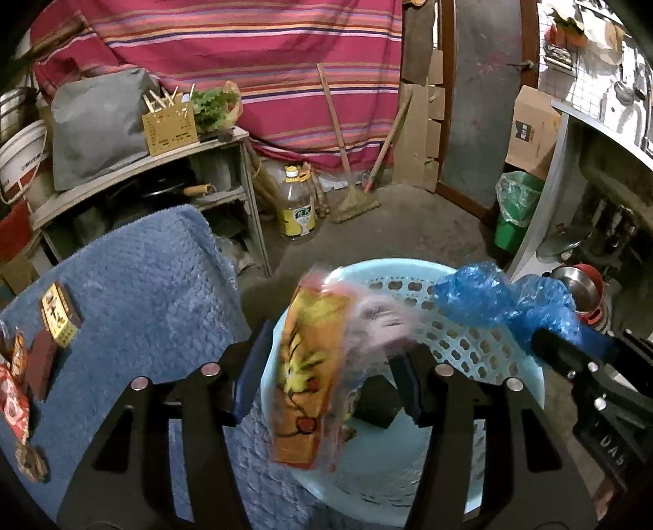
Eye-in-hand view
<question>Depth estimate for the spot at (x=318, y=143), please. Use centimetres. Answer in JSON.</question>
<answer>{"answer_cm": 119.6}</answer>
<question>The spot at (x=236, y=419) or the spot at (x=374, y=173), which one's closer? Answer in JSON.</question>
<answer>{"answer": "spot at (x=236, y=419)"}</answer>
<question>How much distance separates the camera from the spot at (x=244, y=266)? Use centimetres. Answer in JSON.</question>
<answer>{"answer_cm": 100.0}</answer>
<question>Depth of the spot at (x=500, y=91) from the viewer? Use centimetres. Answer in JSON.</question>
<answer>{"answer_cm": 82.8}</answer>
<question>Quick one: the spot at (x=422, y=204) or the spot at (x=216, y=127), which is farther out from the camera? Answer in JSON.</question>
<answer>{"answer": "spot at (x=422, y=204)"}</answer>
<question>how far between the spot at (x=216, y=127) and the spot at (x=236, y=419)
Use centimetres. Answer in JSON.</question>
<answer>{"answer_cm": 86.3}</answer>
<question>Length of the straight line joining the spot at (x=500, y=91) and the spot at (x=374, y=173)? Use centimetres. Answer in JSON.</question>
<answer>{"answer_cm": 90.4}</answer>
